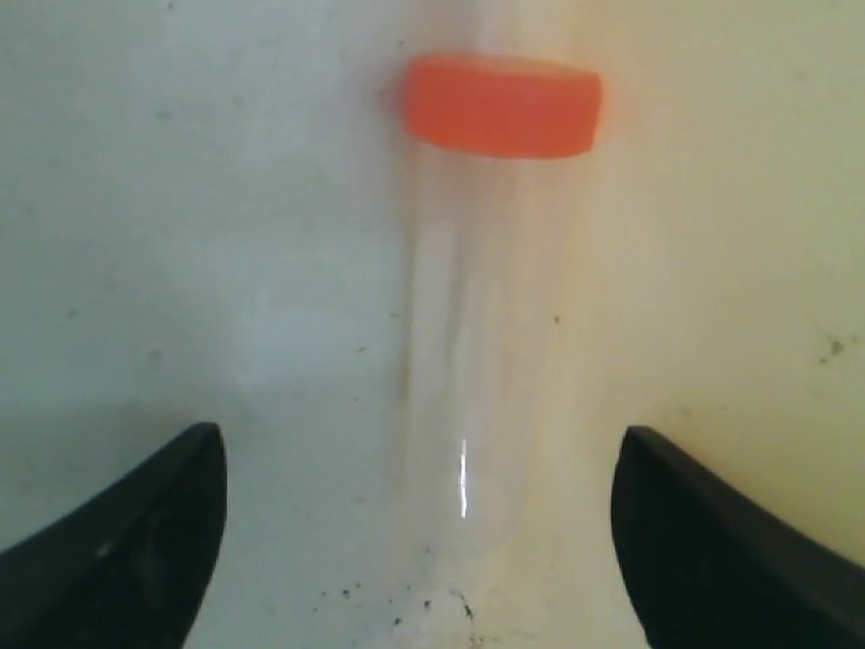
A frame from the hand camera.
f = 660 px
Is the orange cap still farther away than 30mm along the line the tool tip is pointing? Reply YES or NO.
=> NO
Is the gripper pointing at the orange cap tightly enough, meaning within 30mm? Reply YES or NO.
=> NO
